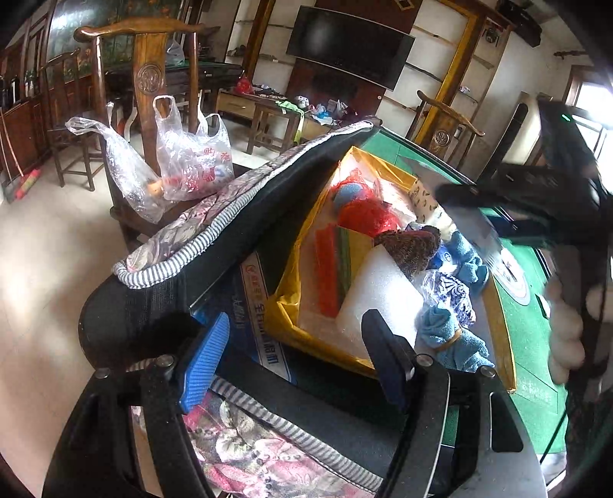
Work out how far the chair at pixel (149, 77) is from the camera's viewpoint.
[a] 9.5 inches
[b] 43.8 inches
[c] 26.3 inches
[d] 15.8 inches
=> [d] 15.8 inches
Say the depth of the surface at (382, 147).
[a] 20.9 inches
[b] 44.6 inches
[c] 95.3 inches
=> [a] 20.9 inches
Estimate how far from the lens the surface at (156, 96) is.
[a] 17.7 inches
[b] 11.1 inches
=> [a] 17.7 inches
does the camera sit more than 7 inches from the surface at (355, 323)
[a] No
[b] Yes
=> [a] No
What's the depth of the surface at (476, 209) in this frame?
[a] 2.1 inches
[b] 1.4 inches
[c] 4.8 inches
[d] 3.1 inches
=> [c] 4.8 inches
